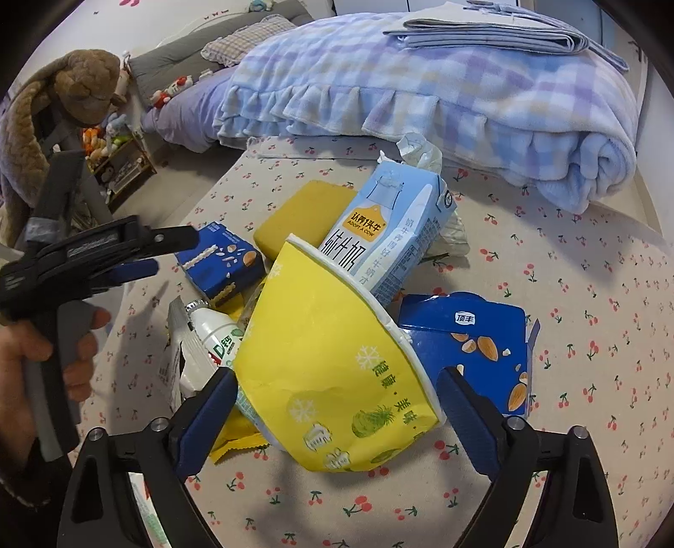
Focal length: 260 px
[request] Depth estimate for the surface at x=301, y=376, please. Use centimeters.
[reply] 10.2 centimeters
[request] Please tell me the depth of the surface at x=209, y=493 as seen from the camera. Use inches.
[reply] 4.9 inches
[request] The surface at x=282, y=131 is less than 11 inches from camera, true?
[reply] no
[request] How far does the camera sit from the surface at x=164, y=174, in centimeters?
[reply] 124.6 centimeters
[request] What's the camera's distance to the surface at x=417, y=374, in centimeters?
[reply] 10.0 centimeters
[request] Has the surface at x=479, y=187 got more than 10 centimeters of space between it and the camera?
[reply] yes
